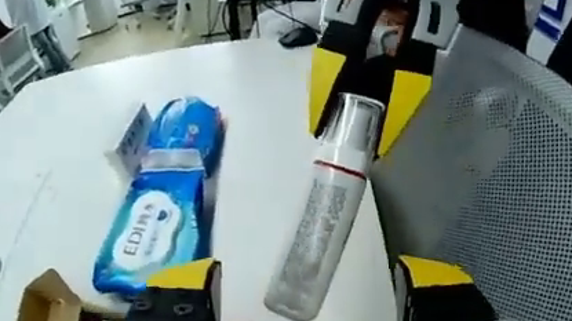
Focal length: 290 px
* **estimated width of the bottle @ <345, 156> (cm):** 2.4
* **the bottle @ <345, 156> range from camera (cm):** 14.1
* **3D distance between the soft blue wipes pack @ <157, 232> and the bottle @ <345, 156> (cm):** 24.9
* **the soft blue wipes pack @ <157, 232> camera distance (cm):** 27.6
